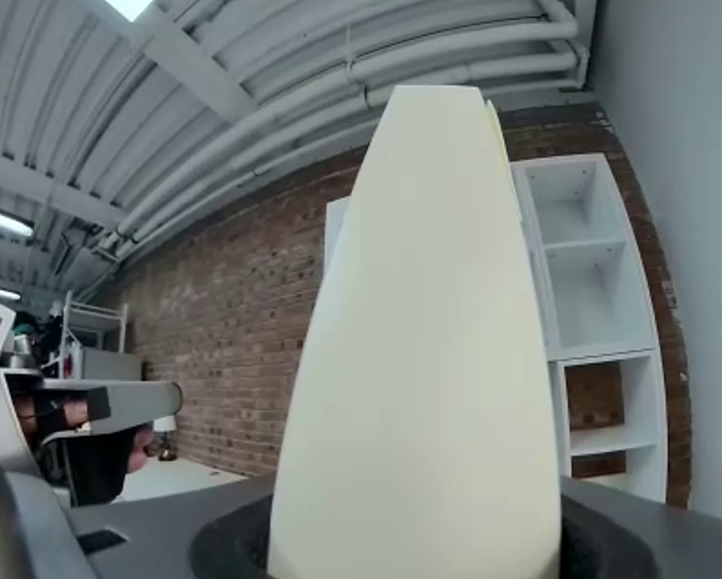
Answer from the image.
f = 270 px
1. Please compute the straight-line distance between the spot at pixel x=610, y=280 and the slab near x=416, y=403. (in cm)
~104.6 cm
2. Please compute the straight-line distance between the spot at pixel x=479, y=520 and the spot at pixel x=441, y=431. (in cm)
~2.6 cm
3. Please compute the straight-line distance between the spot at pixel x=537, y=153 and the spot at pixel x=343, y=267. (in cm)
~150.5 cm
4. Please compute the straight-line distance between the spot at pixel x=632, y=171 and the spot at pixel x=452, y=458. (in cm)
~161.9 cm
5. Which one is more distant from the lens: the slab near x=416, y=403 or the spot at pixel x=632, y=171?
the spot at pixel x=632, y=171
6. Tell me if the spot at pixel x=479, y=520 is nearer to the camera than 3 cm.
no
